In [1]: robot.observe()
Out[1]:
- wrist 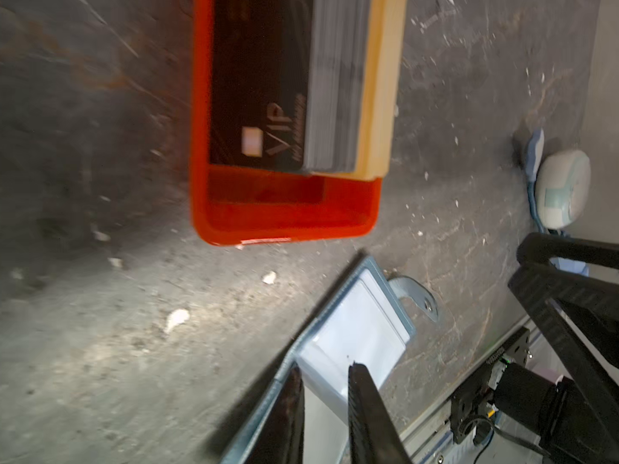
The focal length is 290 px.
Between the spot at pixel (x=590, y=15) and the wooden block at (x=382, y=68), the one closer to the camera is the wooden block at (x=382, y=68).
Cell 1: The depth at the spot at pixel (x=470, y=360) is 13.9 inches.
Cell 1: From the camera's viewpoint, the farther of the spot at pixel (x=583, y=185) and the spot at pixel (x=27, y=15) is the spot at pixel (x=583, y=185).
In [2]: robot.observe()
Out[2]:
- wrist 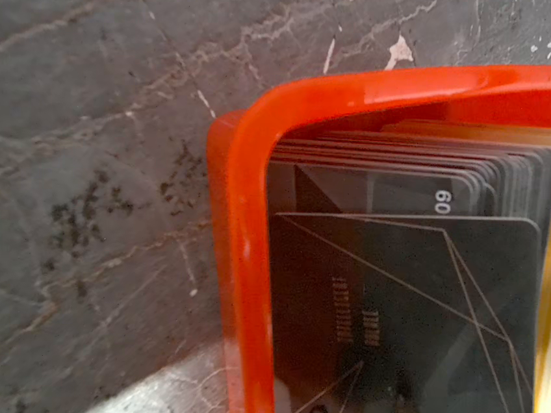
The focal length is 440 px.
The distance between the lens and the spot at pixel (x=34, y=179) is 3.4 inches.
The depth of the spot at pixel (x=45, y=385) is 3.9 inches.
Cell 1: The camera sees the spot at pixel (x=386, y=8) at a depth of 5.1 inches.
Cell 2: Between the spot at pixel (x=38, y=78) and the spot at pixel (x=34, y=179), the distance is 0.7 inches.
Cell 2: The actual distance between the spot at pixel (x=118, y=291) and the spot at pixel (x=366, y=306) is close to 2.0 inches.
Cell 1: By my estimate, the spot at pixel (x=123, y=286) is 5.4 inches from the camera.
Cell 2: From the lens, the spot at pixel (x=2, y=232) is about 3.4 inches away.
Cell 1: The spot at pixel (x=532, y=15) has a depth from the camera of 11.3 inches.
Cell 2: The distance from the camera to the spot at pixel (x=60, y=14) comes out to 3.2 inches.
